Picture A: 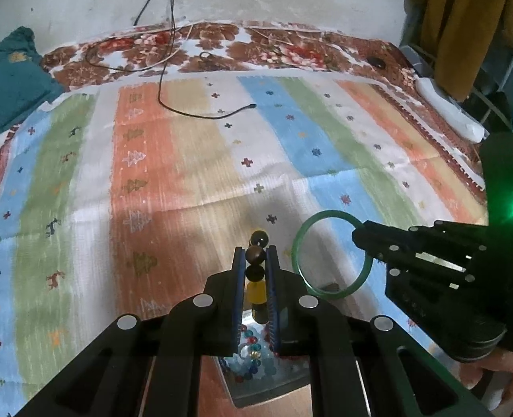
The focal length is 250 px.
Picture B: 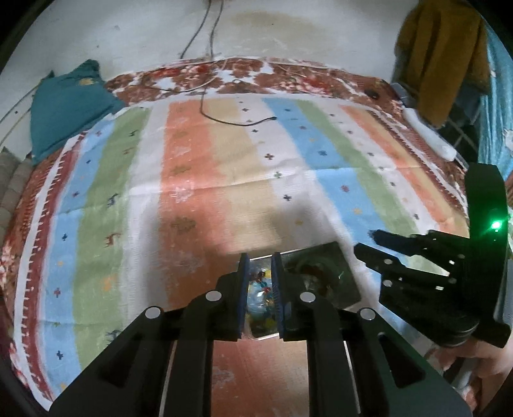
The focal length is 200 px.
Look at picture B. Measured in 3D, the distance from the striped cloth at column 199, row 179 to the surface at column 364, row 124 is 66.9 cm.
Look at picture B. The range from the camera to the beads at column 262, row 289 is 25.8 cm.
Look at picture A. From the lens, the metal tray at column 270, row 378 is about 22.9 cm away.
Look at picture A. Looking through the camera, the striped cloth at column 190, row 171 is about 38.7 cm away.
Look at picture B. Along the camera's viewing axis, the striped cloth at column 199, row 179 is 36.4 cm out.
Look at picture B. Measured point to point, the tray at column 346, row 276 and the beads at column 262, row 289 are 11.9 cm apart.
